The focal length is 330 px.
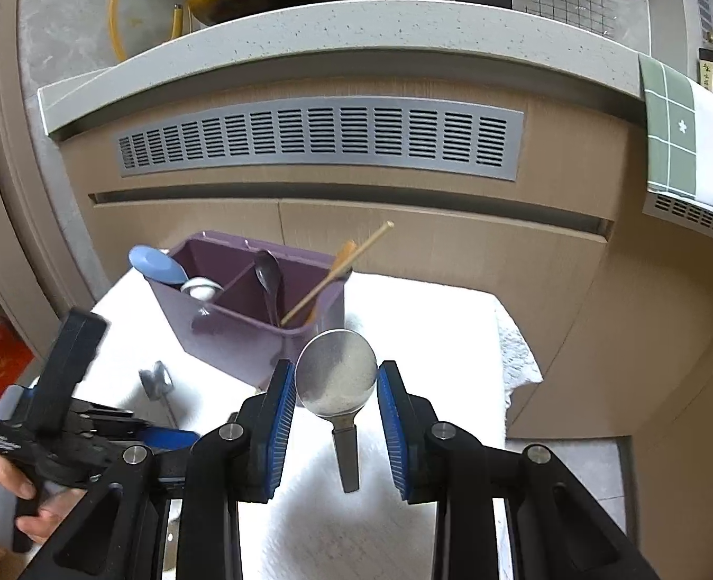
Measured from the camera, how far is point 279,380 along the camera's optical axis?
0.10m

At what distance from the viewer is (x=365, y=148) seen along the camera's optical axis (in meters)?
0.33

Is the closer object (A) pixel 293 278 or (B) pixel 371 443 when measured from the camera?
(B) pixel 371 443

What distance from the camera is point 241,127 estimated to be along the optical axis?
342 millimetres

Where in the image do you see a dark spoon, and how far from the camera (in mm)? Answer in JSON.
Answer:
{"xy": [268, 274], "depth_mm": 283}

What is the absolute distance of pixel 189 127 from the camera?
1.154ft

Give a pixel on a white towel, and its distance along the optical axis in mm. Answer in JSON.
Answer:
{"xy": [421, 327], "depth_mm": 351}

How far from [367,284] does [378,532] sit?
288 mm

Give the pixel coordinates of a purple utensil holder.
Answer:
[253,317]

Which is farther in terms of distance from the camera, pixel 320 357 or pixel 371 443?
pixel 371 443

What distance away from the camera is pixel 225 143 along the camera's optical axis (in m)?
0.36

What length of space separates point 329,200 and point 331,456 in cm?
29.2

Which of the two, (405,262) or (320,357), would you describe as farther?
(405,262)

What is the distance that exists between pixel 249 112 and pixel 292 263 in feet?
0.68

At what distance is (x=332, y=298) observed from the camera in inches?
9.28

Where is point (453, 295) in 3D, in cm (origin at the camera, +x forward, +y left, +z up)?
(39.2, -12.0, -0.6)

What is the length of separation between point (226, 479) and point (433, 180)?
1.129ft

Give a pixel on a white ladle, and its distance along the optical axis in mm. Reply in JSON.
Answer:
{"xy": [200, 288], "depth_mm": 242}

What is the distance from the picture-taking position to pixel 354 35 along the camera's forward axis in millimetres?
238

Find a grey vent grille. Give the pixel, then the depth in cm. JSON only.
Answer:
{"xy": [321, 137], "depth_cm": 33.5}

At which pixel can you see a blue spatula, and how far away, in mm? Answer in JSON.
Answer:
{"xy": [155, 264], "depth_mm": 261}

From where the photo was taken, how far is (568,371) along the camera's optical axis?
464mm

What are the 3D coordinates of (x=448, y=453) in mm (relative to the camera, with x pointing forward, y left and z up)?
(68, -22, -39)
